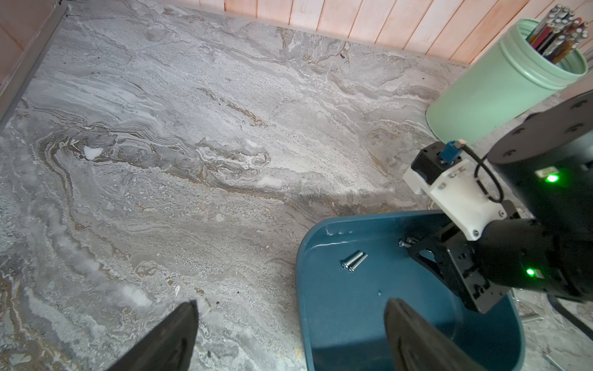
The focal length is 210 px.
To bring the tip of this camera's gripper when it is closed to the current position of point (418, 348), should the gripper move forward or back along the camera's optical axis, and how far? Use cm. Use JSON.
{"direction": "back", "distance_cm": 2.5}

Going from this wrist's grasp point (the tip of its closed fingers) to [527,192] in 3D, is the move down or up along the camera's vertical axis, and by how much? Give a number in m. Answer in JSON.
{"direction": "up", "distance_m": 0.049}

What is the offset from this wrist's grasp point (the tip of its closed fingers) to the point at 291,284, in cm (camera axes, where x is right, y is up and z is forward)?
(0.0, -5.7, 15.6)

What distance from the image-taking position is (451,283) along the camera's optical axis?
0.202 meters

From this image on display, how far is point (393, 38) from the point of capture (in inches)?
18.91

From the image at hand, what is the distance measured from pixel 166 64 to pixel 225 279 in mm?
323

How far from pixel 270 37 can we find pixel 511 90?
38.9 cm

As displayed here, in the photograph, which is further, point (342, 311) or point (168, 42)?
point (168, 42)

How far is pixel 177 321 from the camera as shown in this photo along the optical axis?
7.8cm

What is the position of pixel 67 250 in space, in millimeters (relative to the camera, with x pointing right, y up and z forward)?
(-238, -60, 221)

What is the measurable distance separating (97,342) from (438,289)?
0.397 meters

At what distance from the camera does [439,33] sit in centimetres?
47.4

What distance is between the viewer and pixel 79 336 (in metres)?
0.199

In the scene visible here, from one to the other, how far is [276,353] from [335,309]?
80 millimetres

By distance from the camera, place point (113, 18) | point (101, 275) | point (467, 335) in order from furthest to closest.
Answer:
point (113, 18) → point (467, 335) → point (101, 275)

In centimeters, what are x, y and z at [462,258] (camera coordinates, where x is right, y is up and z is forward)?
(15.6, -5.9, 18.9)

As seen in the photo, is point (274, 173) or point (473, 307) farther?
point (274, 173)

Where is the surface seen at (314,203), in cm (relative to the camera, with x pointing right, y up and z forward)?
(3.3, -1.9, 29.4)

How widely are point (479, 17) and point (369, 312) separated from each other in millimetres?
609

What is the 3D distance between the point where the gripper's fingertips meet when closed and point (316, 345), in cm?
18.0

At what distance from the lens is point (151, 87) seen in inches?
12.23

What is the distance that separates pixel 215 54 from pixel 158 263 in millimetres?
320

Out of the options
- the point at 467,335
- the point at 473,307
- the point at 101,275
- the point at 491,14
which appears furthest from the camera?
the point at 491,14

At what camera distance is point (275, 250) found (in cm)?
26.2

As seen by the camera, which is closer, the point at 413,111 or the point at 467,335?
the point at 467,335

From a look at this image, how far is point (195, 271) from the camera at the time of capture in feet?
0.777

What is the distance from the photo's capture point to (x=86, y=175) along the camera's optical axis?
251mm
